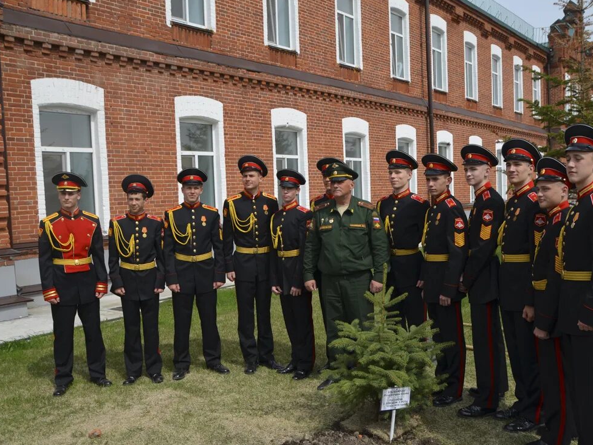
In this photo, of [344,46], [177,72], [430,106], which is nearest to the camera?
[177,72]

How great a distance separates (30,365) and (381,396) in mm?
4430

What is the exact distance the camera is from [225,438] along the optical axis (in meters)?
4.47

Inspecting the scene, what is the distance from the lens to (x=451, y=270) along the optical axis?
4.82 meters

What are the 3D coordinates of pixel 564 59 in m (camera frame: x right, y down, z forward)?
(6.27, -3.81, 13.00)

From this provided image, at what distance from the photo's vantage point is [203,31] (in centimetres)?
1131

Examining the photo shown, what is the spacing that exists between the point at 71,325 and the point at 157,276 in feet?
3.17

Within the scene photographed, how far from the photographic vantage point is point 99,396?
18.2ft

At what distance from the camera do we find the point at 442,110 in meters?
19.2

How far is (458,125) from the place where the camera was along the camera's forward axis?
20393mm

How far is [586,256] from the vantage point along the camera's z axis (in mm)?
3536

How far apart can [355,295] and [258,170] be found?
71.2 inches

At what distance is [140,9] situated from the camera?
33.7 ft

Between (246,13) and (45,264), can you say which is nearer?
(45,264)

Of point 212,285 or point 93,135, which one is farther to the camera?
point 93,135

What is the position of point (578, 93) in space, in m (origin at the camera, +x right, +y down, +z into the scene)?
(6.30, -2.89, 12.39)

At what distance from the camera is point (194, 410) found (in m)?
5.09

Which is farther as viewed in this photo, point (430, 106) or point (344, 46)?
point (430, 106)

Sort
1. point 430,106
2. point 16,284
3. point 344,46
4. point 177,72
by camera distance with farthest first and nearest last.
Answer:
point 430,106 → point 344,46 → point 177,72 → point 16,284

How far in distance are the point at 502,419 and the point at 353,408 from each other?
1.26 metres

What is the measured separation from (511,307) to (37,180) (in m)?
7.55

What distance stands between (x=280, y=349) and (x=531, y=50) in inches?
991

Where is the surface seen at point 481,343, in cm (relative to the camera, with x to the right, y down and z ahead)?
(157, 103, 472)
